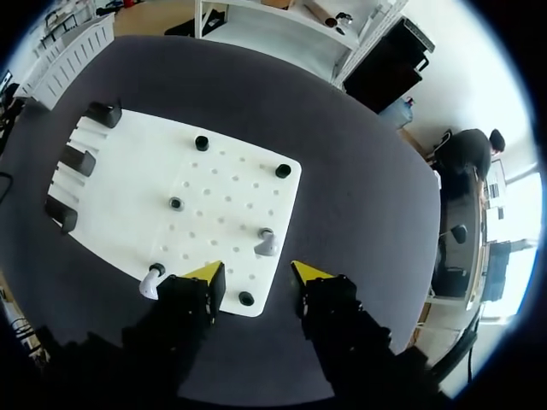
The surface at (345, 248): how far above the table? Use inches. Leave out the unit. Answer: 0.0
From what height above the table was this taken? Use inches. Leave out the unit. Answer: 6.5
